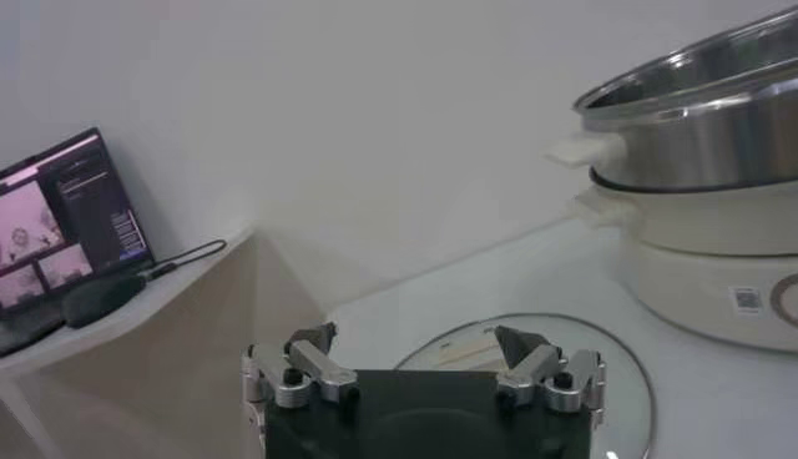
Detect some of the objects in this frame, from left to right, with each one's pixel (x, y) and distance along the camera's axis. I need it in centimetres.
1. laptop: [67, 217]; 74.6 cm
2. glass lid: [627, 428]; 30.9 cm
3. white electric steamer pot: [692, 151]; 29.0 cm

